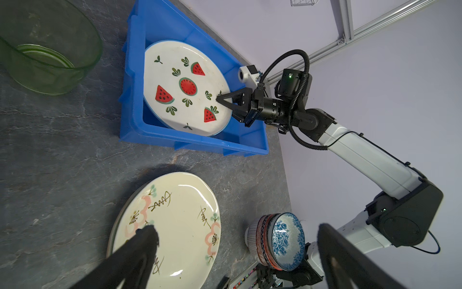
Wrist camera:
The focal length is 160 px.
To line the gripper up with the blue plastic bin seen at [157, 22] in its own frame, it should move 14.3 centimeters left and 14.0 centimeters up.
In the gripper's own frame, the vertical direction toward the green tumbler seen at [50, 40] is up.
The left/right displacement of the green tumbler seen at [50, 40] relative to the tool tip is 24.7 centimeters left.
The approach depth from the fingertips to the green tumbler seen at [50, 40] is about 19.8 centimeters.
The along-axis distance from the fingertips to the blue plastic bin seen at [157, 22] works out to 32.0 centimeters.
